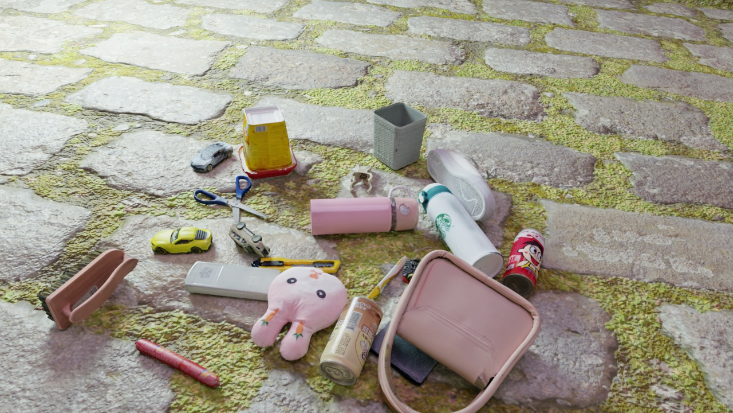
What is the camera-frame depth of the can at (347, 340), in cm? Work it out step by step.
Edges: (370, 299), (332, 381)
True size across the line of sight ≈ 12.8 cm
Size in the image = √((370 - 332)² + (381 - 299)²) = 90 px
Focal length ≈ 530 px
Depth = focal length · true size / size in the image = 530 · 12.8 / 90 = 75.4 cm
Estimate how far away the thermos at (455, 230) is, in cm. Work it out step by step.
Edges: (424, 187), (495, 276)
True size across the line of sight ≈ 20.7 cm
Size in the image = √((495 - 424)² + (276 - 187)²) = 114 px
Depth = focal length · true size / size in the image = 530 · 20.7 / 114 = 96.2 cm
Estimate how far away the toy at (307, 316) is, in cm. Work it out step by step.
Edges: (327, 273), (285, 359)
True size across the line of sight ≈ 14.6 cm
Size in the image = √((327 - 285)² + (359 - 273)²) = 96 px
Depth = focal length · true size / size in the image = 530 · 14.6 / 96 = 80.6 cm
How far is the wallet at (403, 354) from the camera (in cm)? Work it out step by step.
Edges: (376, 335), (428, 375)
True size across the line of sight ≈ 9.8 cm
Size in the image = √((428 - 376)² + (375 - 335)²) = 66 px
Depth = focal length · true size / size in the image = 530 · 9.8 / 66 = 78.7 cm
